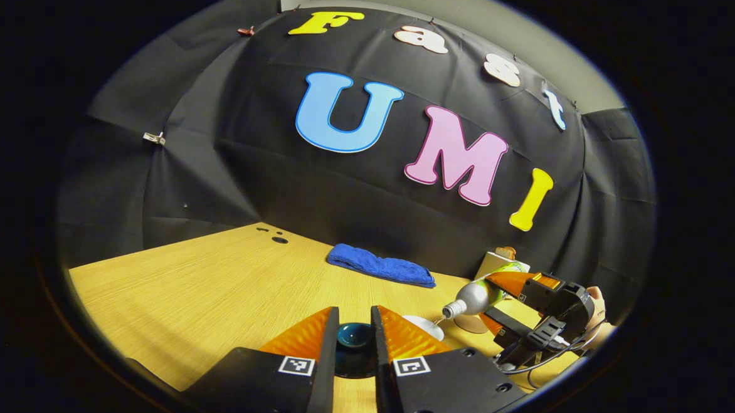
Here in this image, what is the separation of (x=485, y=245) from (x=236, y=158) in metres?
1.075

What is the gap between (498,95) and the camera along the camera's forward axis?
632 mm

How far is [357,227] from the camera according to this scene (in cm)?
73.6

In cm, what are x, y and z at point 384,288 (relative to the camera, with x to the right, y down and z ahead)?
(4.4, 23.9, 48.3)

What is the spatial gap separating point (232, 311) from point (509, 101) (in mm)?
1197

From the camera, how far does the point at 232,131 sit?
1.941 feet

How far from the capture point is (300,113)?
2.026 ft

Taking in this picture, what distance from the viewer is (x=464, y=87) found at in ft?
2.073

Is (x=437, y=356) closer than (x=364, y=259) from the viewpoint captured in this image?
Yes

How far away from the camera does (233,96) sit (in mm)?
539

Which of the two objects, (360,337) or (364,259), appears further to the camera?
(364,259)

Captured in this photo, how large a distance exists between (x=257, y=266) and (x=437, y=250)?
0.645 m

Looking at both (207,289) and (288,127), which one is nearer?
(207,289)

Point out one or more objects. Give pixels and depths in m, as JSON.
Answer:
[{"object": "lid", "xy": [354, 334], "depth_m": 0.103}]

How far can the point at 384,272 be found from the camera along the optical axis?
0.569m

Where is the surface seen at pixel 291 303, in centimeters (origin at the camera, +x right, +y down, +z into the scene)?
(-12.3, 17.8, 27.9)

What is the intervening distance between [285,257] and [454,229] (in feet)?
2.006

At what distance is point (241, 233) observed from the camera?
0.538 metres
